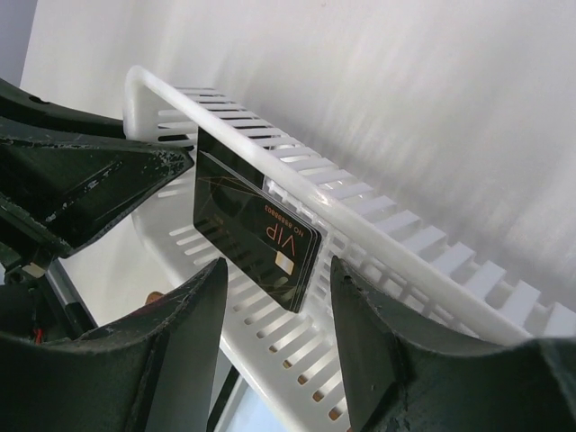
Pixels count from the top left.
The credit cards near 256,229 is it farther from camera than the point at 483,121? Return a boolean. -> True
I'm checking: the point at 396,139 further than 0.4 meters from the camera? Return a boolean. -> False
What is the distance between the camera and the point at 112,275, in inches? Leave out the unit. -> 12.6
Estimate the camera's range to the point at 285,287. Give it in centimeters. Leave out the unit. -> 17.6
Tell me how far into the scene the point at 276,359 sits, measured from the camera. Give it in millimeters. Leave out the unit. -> 172
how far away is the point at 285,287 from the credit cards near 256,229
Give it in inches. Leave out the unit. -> 1.3
